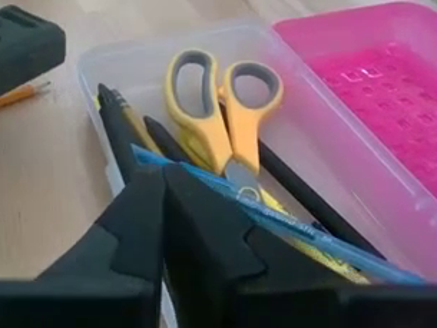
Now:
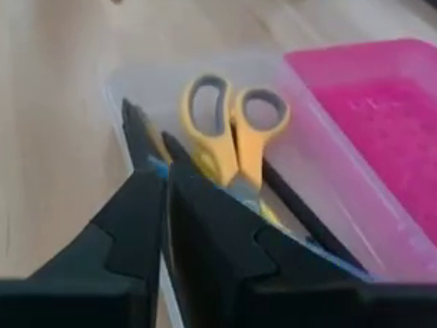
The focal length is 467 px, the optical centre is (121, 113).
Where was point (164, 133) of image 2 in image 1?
[146, 119]
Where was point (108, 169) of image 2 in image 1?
[86, 163]
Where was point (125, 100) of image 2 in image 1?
[101, 85]
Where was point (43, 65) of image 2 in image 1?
hidden
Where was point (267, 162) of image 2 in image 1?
[262, 142]
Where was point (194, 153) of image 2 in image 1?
[180, 138]
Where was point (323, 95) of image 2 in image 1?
[316, 66]
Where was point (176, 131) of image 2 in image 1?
[160, 114]
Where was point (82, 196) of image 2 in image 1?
[58, 196]
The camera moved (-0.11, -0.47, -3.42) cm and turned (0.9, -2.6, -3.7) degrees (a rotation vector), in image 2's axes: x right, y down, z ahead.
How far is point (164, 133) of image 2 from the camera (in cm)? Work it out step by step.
In image 1: (146, 119)
Lens distortion: small
Without the rotation = (146, 119) rotated by (-0.9, 2.6, 3.7) degrees = (167, 129)
Parallax in y = 129 - 133 = -4 px, too small to triangulate
Estimated depth ≈ 32.3 cm
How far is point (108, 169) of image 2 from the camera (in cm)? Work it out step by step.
In image 1: (86, 163)
Lens distortion: small
Without the rotation = (86, 163) rotated by (-0.9, 2.6, 3.7) degrees = (104, 169)
Parallax in x = 104 - 108 = -4 px, too small to triangulate
Estimated depth ≈ 30.9 cm
